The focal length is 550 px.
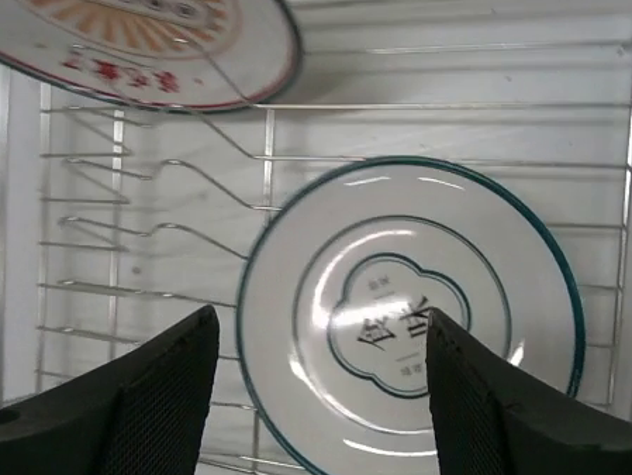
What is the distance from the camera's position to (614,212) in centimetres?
28.5

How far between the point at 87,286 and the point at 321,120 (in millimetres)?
209

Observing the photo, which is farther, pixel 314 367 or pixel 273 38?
pixel 314 367

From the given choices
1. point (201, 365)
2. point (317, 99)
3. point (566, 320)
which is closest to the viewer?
point (201, 365)

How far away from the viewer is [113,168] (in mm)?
396

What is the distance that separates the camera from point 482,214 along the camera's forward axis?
27.7 centimetres

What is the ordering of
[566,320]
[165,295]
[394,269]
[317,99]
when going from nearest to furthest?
[566,320] < [394,269] < [317,99] < [165,295]

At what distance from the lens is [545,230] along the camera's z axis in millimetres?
269

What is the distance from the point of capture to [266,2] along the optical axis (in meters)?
0.251

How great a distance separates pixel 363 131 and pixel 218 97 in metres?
0.090

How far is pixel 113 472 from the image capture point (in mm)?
82

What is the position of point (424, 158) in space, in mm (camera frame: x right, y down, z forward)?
(57, -41, 288)

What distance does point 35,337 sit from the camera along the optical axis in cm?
42.3

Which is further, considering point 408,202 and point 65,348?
point 65,348

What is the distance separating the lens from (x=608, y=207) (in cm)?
28.6

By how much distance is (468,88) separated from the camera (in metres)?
0.312

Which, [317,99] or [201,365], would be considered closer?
[201,365]

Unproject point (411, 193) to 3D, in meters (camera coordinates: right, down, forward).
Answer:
(0.050, -0.023, 0.289)

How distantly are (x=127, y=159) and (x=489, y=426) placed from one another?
35.8 cm

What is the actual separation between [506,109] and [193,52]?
0.576 feet

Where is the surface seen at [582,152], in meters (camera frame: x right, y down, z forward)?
(0.143, -0.046, 0.291)

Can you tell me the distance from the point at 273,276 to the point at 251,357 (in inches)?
1.86

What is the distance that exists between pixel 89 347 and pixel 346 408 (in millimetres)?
210
